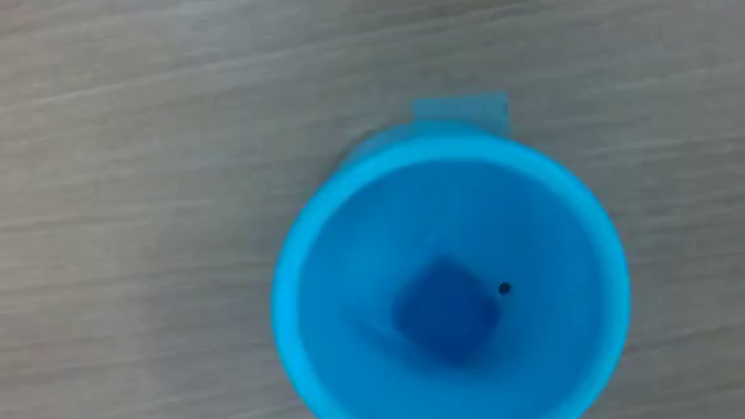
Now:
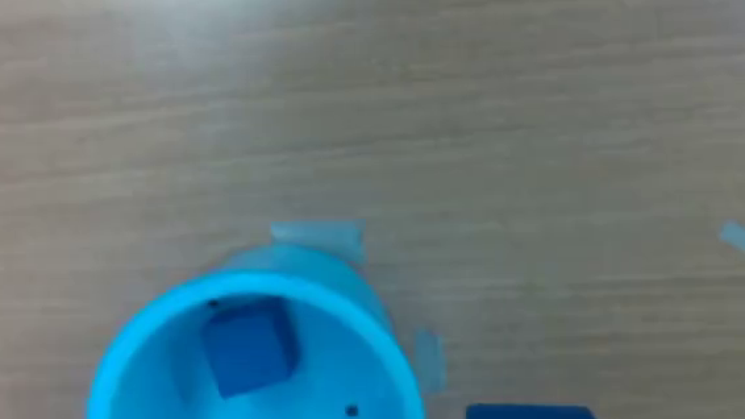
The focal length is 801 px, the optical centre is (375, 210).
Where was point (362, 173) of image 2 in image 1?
[505, 36]
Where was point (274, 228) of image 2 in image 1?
[412, 105]
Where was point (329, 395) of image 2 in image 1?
[480, 277]
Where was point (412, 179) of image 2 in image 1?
[560, 38]
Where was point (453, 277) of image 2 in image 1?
[606, 142]
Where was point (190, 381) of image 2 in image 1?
[337, 273]
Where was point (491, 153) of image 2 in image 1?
[646, 1]
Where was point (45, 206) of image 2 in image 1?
[169, 101]
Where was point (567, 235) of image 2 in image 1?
[729, 85]
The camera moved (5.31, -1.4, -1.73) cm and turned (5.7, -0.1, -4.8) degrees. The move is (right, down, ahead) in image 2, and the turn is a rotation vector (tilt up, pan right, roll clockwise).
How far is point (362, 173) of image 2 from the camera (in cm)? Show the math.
Same point in image 1: (505, 36)
Lens distortion: small
With the camera's turn undone = (505, 36) rotated by (-5.7, 0.1, 4.8) degrees = (515, 129)
Parallax in x = 515 − 362 = 153 px
Pixels from centre = 515 − 375 = 140 px
Depth = (focal length × move right − pixels from centre × move ahead) ÷ parallax = (801 × 5.31 − 140 × (-1.73)) ÷ 153 = (4253.31 − (-242.2)) ÷ 153 = 4495.51 ÷ 153 = 29.4 cm
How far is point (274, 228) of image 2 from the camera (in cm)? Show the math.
Same point in image 1: (412, 105)
Lens distortion: small
With the camera's turn undone = (412, 105) rotated by (-5.7, 0.1, 4.8) degrees = (418, 189)
Parallax in x = 418 − 274 = 144 px
Pixels from centre = 418 − 375 = 43 px
Depth = (focal length × move right − pixels from centre × move ahead) ÷ parallax = (801 × 5.31 − 43 × (-1.73)) ÷ 144 = (4253.31 − (-74.39)) ÷ 144 = 4327.7 ÷ 144 = 30.1 cm
